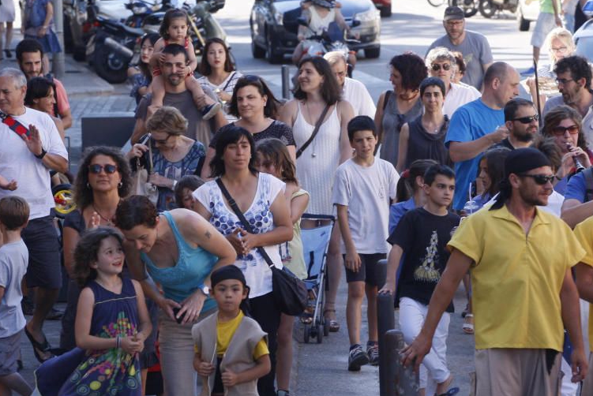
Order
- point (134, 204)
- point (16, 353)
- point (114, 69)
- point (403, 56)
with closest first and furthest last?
1. point (134, 204)
2. point (16, 353)
3. point (403, 56)
4. point (114, 69)

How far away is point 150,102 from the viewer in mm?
19606

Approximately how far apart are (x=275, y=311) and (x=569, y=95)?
4.67 metres

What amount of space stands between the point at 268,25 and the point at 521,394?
38.0 metres

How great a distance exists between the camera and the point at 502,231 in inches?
479

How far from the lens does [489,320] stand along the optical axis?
12.2 meters

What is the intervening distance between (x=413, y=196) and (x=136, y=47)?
23633 mm

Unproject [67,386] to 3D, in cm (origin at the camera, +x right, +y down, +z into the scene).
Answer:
(-114, 94, 1327)

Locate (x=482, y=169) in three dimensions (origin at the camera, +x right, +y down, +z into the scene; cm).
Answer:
(118, -18, 1685)

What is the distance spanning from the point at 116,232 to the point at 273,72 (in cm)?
3474

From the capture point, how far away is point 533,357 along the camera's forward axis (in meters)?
12.2

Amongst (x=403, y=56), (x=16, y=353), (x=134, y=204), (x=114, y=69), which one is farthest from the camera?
(x=114, y=69)

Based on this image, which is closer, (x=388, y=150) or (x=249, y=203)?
(x=249, y=203)

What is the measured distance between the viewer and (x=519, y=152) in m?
12.3

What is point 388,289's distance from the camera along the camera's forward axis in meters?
15.2

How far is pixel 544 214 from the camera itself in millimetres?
12320

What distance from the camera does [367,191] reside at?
59.7ft

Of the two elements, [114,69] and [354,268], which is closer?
[354,268]

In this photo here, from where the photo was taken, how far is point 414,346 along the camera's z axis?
12.6m

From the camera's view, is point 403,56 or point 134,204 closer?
point 134,204

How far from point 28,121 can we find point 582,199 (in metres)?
4.66

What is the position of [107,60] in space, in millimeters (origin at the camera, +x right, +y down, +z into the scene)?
(-3370, -2460, 47539)

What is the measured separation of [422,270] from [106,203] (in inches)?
74.9
